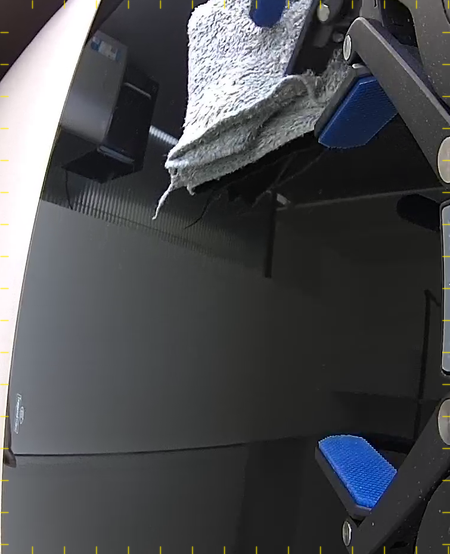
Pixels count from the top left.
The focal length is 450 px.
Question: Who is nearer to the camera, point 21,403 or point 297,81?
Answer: point 297,81

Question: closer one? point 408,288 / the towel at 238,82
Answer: point 408,288

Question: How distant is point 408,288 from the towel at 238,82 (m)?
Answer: 0.140

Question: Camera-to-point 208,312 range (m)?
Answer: 0.230

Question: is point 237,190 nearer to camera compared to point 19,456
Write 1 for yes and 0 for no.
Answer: 1

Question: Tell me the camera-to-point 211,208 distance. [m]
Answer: 0.244

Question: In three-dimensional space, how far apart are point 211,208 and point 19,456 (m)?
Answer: 0.289

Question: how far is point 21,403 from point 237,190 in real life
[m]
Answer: 0.279

